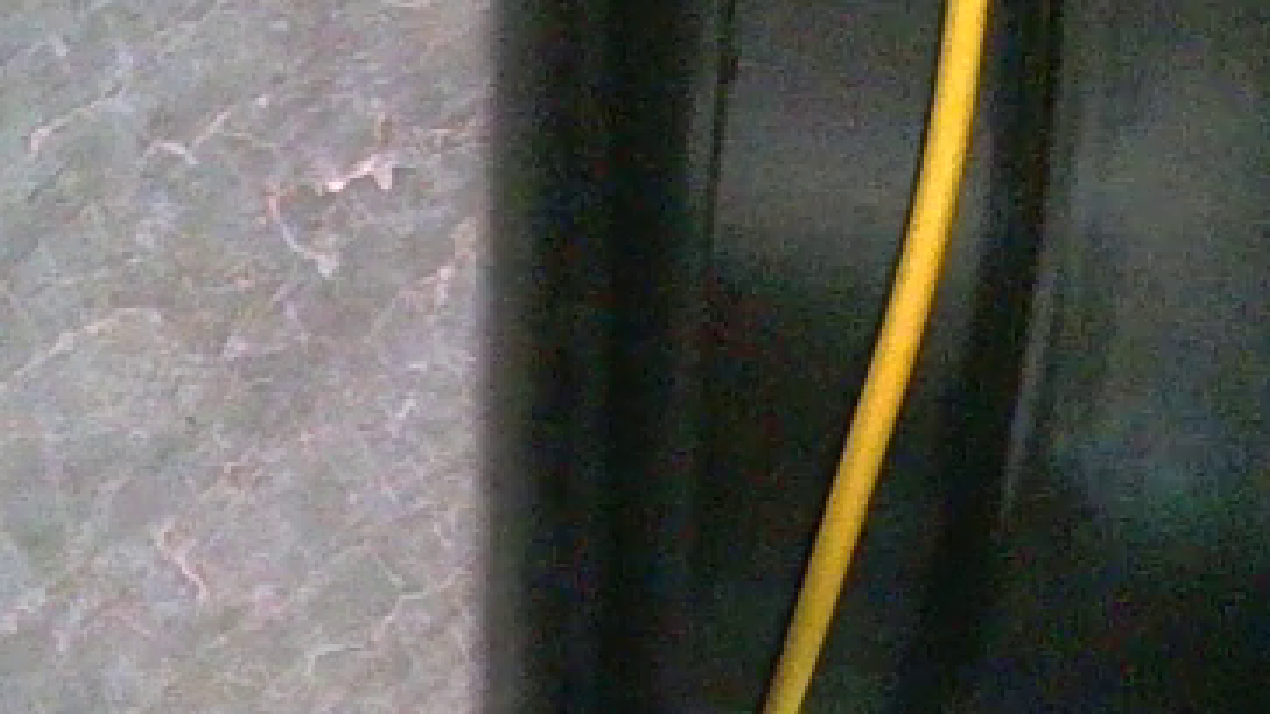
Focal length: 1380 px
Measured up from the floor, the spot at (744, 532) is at 18.6 centimetres.
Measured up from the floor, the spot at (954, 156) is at 19.0 centimetres.
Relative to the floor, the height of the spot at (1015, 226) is 18.6 centimetres.
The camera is 28.1 centimetres above the floor.
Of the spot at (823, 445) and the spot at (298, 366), the spot at (823, 445) is higher.
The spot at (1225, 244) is 18.2 centimetres above the floor.
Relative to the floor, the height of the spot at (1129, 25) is 18.7 centimetres.
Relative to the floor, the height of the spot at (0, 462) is 0.0 centimetres.
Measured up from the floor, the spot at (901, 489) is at 18.3 centimetres.
